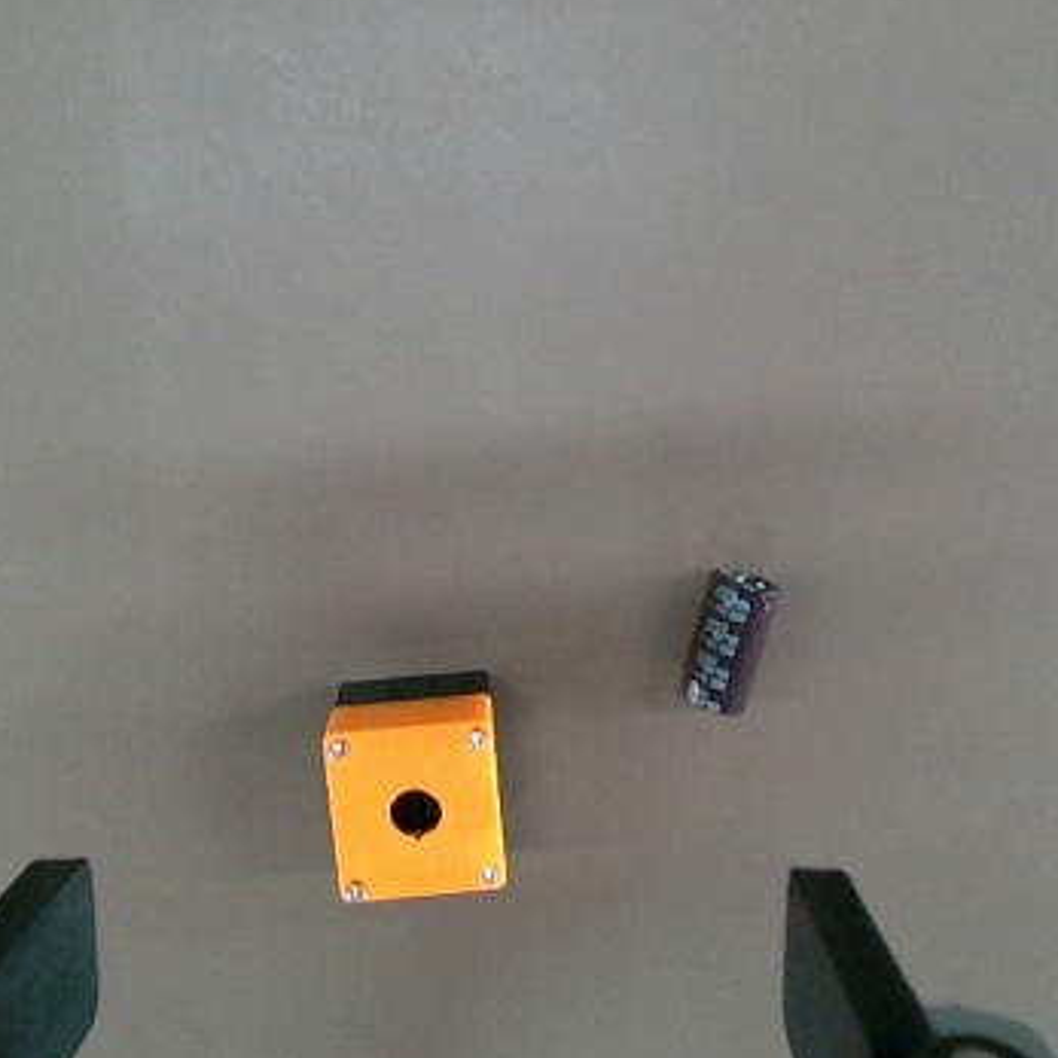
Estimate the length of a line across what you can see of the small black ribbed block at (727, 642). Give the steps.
True size ≈ 6.4 cm
Endpoints: (709, 708), (747, 573)
Size in pixels = sqrt((747 - 709)^2 + (708 - 573)^2) = 140 px
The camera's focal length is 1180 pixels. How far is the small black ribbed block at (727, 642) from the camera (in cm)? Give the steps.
Depth = focal length * true size / size in pixels = 1180 * 6.4 / 140 = 53.9 cm
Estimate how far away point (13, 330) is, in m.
0.515
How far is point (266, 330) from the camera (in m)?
0.520
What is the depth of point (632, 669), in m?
0.557
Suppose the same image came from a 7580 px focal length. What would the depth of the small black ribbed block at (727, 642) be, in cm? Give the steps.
Depth = focal length * true size / size in pixels = 7580 * 6.4 / 140 = 346.5 cm
